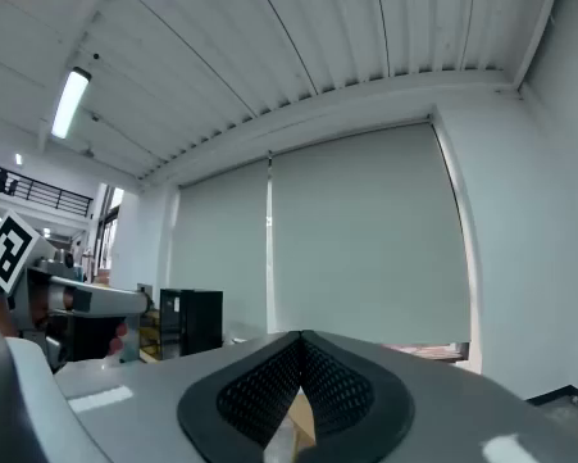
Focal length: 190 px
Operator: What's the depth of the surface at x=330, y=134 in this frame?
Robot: Maybe 188.9 cm.
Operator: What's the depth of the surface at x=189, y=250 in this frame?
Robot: Maybe 253.7 cm.
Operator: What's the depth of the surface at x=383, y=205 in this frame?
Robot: Maybe 152.6 cm.
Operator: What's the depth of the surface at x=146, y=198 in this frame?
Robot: Maybe 315.0 cm.
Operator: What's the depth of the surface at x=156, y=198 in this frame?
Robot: Maybe 293.6 cm.
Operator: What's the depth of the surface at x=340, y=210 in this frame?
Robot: Maybe 169.7 cm.
